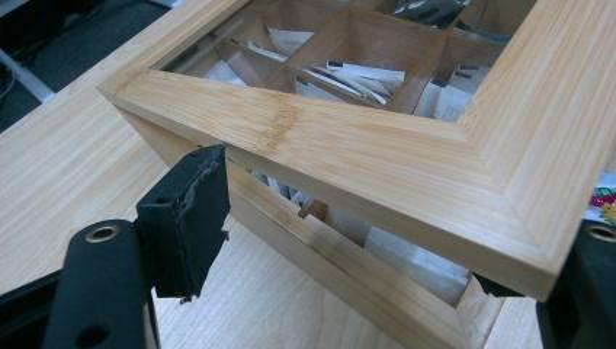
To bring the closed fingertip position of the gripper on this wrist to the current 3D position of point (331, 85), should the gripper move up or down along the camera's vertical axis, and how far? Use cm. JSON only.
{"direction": "up", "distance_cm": 5.3}

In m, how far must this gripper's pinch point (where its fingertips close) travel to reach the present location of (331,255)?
0.034

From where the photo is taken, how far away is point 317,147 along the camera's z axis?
0.096 metres

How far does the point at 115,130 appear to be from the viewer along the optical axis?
11.49 inches

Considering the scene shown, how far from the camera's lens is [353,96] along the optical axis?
0.559ft

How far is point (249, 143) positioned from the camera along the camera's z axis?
0.107 meters

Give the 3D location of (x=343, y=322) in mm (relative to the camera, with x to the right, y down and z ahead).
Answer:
(20, 84, 180)

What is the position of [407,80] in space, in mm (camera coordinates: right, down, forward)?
(54, -51, 171)

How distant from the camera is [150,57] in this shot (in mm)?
206

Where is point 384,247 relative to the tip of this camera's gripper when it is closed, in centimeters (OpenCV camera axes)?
(2.1, 2.7, 1.5)

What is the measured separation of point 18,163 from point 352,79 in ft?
1.018

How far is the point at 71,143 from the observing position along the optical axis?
290 mm

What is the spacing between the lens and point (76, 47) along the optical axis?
5.277ft

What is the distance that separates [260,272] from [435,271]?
11.7 cm

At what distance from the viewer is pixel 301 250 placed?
0.488 feet

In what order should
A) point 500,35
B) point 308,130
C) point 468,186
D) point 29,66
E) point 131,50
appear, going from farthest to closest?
1. point 29,66
2. point 131,50
3. point 500,35
4. point 308,130
5. point 468,186

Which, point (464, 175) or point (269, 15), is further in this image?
point (269, 15)

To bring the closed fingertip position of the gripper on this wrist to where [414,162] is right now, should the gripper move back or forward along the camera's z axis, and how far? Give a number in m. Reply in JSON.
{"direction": "back", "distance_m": 0.031}

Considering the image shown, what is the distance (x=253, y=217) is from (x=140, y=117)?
0.092 metres

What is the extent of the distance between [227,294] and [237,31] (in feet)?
0.609

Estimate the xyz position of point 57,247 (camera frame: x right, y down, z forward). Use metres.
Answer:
(-0.186, 0.054, 0.232)

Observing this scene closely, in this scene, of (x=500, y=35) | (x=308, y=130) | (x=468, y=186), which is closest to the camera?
(x=468, y=186)

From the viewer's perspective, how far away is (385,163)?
84mm

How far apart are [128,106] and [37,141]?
0.190 m

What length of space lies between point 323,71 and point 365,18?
1.86 inches

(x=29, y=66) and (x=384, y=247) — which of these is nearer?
(x=384, y=247)

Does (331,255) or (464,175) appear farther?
(331,255)
